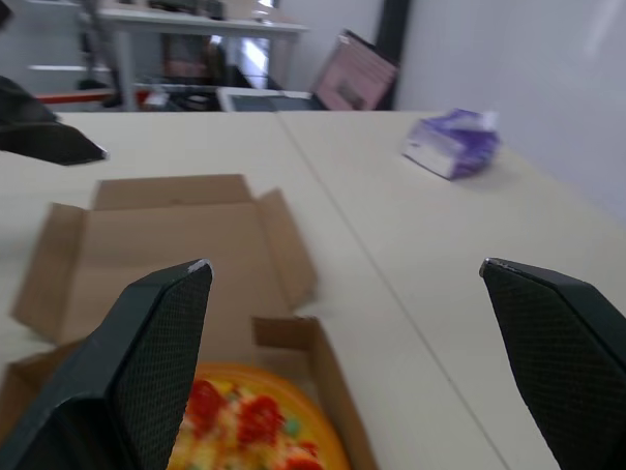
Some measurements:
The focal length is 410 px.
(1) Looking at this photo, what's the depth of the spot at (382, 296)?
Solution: It's roughly 38.5 cm from the lens.
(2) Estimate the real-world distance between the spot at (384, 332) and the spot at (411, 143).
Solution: Estimated: 37.4 cm.
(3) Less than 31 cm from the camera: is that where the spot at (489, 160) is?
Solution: No.
